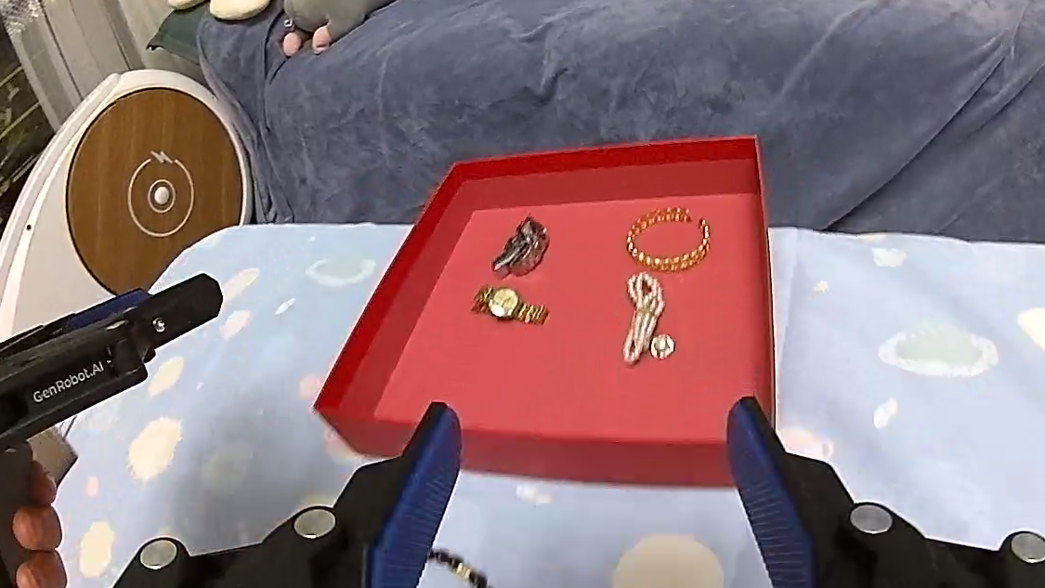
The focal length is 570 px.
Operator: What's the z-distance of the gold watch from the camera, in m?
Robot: 0.371
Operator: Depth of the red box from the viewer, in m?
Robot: 0.317
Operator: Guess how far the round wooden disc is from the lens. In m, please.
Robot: 0.894
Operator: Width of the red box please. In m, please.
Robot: 0.251
